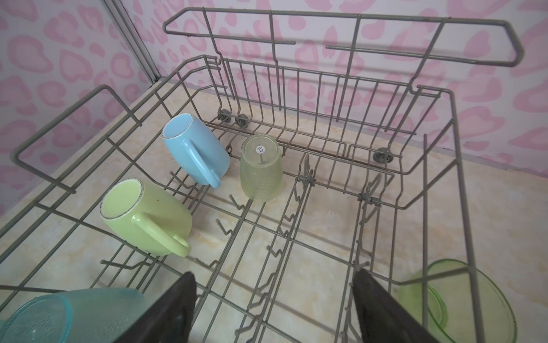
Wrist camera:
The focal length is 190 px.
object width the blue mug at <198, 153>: 3 inches
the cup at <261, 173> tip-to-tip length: 4 inches
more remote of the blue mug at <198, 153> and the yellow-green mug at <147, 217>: the blue mug
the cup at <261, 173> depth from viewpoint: 11 inches
